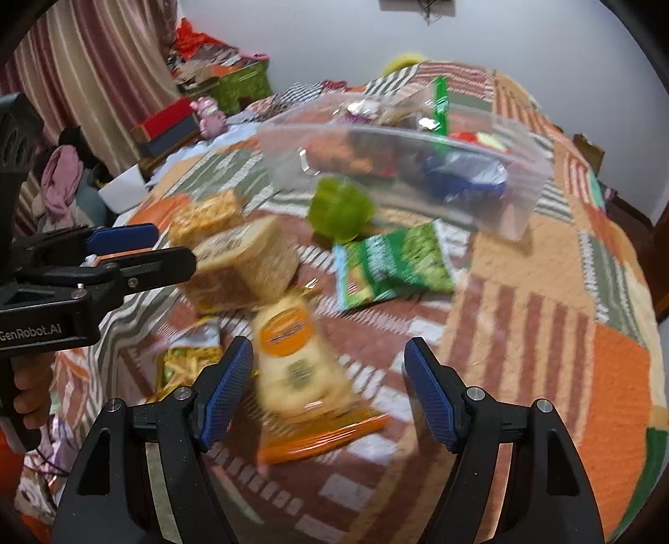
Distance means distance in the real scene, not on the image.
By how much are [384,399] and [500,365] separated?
0.230 ft

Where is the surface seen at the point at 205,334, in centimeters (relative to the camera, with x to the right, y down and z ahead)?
(-7.4, 3.5, 14.4)

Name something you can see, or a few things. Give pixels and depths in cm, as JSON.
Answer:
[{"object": "rusk pack", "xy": [247, 264], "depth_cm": 13.4}, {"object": "biscuit pack", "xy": [293, 360], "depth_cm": 11.1}]

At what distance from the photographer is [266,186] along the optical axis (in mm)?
272

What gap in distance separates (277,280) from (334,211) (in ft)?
0.219

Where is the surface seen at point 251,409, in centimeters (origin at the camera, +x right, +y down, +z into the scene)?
(-3.8, 6.6, 11.4)

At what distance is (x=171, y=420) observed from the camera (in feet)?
0.186

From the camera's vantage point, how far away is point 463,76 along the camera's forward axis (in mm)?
400

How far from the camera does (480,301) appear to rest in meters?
0.145

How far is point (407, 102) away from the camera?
188 millimetres

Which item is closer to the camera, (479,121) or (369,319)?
(369,319)

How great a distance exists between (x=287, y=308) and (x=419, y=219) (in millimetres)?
135

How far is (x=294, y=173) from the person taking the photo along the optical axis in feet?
0.768

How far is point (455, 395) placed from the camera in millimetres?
70

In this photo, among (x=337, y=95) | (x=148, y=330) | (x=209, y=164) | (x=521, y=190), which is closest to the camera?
(x=521, y=190)

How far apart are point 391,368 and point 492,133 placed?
0.302 meters

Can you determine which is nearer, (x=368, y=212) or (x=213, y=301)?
(x=213, y=301)

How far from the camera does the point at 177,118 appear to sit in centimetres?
84.6
